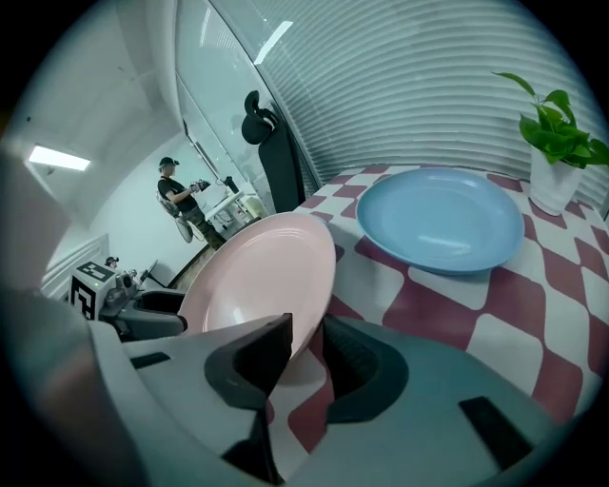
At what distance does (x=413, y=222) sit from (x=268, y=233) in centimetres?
24.0

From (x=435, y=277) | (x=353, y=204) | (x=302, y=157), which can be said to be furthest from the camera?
(x=302, y=157)

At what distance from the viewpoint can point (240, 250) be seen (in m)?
0.248

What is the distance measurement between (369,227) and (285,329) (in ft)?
0.593

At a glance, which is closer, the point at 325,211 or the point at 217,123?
the point at 325,211

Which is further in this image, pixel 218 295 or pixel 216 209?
pixel 216 209

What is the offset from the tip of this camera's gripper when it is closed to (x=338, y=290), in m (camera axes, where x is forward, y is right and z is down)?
(0.073, 0.050, 0.009)

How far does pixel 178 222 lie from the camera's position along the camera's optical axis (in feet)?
5.750

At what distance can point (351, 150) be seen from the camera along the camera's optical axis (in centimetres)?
46.6

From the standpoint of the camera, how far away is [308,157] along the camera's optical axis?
63.6 centimetres

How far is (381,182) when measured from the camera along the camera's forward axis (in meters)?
0.262

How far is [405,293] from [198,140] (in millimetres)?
2880

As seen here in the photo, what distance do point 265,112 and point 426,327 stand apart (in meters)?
0.792

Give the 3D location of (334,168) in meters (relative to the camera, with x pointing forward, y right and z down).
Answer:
(0.588, 0.128, -0.328)

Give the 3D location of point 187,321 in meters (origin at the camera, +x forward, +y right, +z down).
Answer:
(0.157, -0.170, 0.113)

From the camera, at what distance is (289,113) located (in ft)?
1.650

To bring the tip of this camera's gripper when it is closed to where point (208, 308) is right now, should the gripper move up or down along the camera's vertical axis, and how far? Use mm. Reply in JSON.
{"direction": "down", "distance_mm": 51}

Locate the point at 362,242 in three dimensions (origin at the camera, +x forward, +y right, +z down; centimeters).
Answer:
(22.1, 9.0, -0.1)

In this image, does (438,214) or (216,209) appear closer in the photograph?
(438,214)

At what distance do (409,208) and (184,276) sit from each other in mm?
3943

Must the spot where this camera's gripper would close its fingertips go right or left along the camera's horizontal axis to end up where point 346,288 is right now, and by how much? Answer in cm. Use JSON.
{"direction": "right", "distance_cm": 6.0}

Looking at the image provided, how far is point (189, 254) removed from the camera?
2.788 meters

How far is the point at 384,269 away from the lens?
169mm

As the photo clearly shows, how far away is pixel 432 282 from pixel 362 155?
48.6 centimetres

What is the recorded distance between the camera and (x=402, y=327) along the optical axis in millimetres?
114

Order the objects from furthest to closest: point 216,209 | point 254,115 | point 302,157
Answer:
point 216,209, point 302,157, point 254,115

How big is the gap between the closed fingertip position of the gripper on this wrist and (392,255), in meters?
0.118
